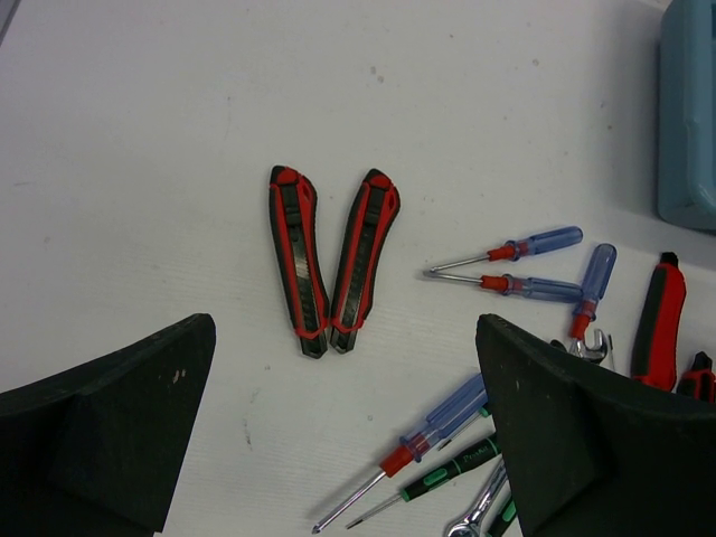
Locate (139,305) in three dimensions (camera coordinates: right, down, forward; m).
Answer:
(-0.169, 0.024, 0.332)

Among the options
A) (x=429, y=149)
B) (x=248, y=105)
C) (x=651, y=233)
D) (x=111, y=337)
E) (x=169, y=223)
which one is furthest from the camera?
(x=651, y=233)

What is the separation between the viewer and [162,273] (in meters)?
0.340

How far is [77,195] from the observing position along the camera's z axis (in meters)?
0.337

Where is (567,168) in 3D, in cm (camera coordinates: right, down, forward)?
(21.3, -10.9, 44.6)

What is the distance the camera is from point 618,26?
1.637ft

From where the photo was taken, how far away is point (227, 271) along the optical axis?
351 mm

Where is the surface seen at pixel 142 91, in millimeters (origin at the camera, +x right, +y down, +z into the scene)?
(-183, -154, 364)

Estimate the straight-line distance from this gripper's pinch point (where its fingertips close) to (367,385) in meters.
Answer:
0.223

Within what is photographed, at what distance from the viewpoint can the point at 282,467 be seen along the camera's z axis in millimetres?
333

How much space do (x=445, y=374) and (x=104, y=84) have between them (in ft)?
1.231

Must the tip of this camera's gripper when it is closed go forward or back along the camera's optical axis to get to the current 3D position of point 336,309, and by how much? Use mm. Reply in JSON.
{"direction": "forward", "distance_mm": 200}

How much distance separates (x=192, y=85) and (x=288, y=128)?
0.088m

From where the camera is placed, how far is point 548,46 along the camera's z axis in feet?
1.543

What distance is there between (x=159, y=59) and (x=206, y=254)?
6.96 inches

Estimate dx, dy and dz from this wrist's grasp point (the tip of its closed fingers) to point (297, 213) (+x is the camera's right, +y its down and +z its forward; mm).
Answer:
(-45, -66, 202)

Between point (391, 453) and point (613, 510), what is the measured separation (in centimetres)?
29.9

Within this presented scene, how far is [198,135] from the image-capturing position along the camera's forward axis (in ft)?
1.204

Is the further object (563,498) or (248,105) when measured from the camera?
(248,105)

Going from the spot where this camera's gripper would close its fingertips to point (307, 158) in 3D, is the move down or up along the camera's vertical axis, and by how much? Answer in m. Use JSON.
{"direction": "up", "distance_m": 0.119}

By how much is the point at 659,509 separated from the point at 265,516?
32.0 centimetres

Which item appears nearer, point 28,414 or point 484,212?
point 28,414

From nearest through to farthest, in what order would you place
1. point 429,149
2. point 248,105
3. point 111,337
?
point 111,337 < point 248,105 < point 429,149

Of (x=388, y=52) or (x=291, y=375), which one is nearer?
(x=291, y=375)

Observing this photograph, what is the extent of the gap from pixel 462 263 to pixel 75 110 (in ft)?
1.142

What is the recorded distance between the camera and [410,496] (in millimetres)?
341

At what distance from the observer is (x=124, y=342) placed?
1.065 ft
